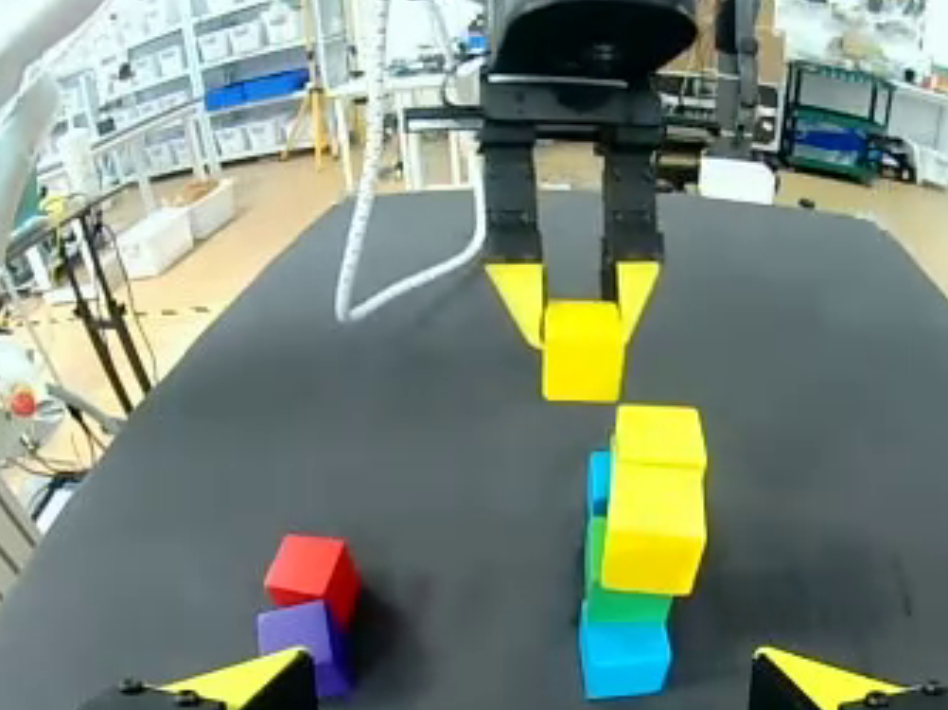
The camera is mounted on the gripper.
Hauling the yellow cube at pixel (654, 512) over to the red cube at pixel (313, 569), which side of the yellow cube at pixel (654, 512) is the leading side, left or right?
left

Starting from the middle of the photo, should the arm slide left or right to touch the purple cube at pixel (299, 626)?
left

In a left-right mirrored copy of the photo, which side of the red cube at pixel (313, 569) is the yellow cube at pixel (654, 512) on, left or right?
left

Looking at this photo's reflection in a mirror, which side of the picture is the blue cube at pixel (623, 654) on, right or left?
left

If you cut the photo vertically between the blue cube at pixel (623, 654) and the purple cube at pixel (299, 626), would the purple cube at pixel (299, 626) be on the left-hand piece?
yes

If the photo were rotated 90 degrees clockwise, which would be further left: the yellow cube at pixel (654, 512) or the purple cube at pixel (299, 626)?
the purple cube

